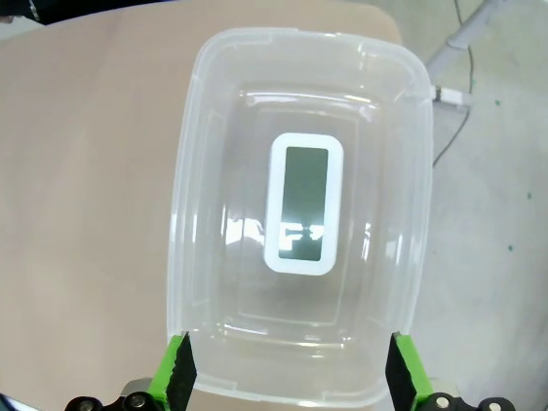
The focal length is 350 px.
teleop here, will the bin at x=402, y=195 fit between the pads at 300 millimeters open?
Yes.

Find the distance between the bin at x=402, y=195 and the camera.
In this image, the depth of the bin at x=402, y=195 is roughly 325 millimeters.

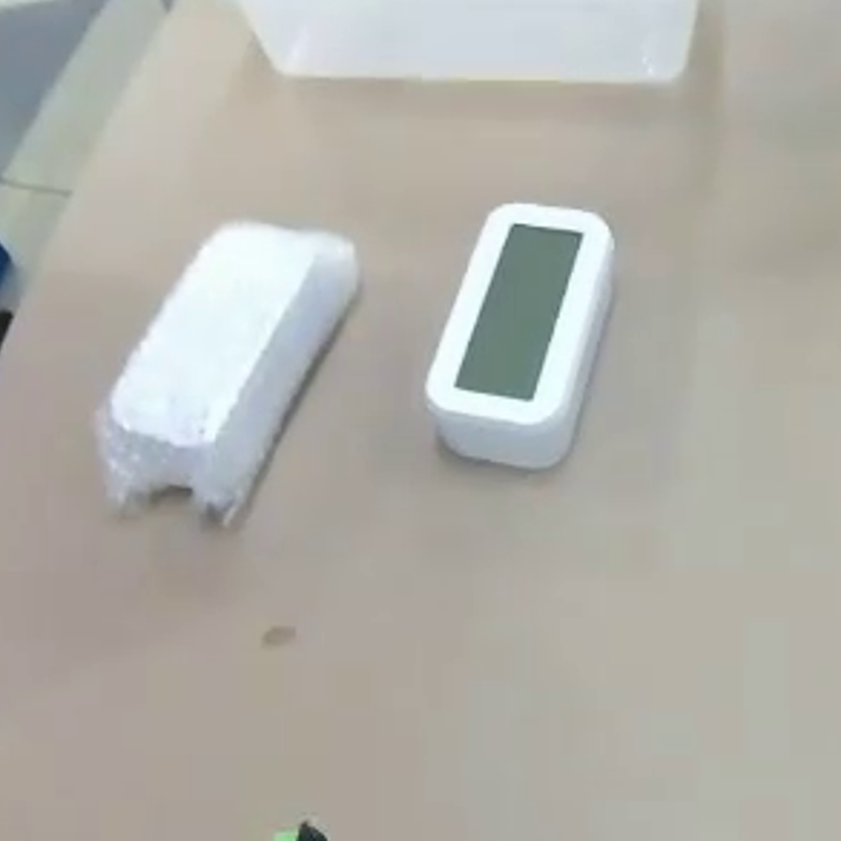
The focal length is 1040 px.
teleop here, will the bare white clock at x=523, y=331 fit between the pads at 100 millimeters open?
Yes.

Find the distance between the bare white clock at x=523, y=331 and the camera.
In this image, the depth of the bare white clock at x=523, y=331 is roughly 509 millimeters.

